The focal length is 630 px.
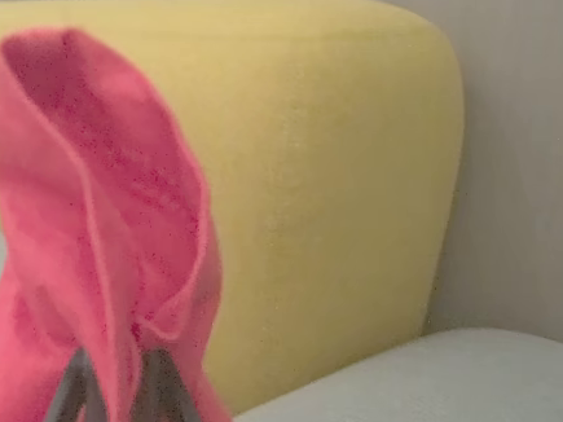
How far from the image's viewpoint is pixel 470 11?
0.805m

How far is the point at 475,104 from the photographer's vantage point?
2.672 ft

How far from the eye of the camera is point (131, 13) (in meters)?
0.814

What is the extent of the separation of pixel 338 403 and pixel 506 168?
0.377 m

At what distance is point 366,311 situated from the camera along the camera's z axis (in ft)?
2.414

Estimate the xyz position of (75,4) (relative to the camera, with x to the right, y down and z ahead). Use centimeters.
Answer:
(-30.1, -30.8, 94.4)

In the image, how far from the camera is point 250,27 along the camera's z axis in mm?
658

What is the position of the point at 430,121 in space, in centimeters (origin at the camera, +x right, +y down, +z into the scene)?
(14.6, -8.8, 72.2)

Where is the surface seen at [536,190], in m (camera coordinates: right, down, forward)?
(0.270, -0.017, 0.784)

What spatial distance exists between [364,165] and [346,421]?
25.6 cm

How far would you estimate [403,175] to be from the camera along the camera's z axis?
70.8cm

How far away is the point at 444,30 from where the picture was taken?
82.7 centimetres

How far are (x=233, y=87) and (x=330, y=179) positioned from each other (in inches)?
4.97

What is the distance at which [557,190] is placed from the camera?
76.8 centimetres

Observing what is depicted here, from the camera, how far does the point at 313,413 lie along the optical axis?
1.746 feet
